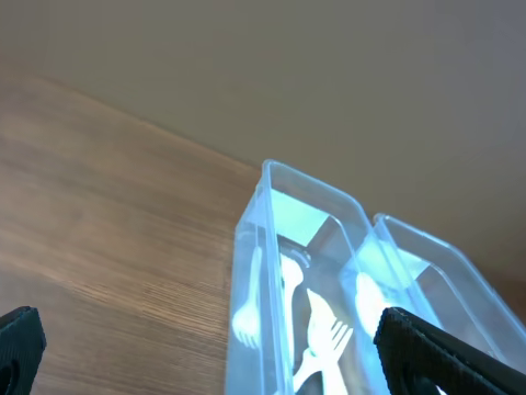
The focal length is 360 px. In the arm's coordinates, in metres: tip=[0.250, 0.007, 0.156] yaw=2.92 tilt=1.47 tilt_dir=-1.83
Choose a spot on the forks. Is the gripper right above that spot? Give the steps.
Forks: pixel (328, 334)
Spot straight below the gripper: below the picture
Error right in the picture ≈ 0.203 m
Error up in the picture ≈ 0.174 m
Picture right, in the arm's axes = (cos(yaw), sin(yaw)) = (cos(2.92), sin(2.92)) = (-0.976, 0.220)
Picture up, in the arm's axes = (-sin(yaw), cos(yaw)) = (-0.220, -0.976)
Move = error right × picture right + error up × picture up = 0.203 × (-0.976, 0.220) + 0.174 × (-0.220, -0.976) = (-0.236, -0.125) m
Goal = tip + move = (0.250, 0.007) + (-0.236, -0.125) = (0.014, -0.118) m
Distance to move = √((-0.236)² + (-0.125)²) = 0.267 m
Lined up (within 0.02 m)? 0.267 ≥ 0.02, so no
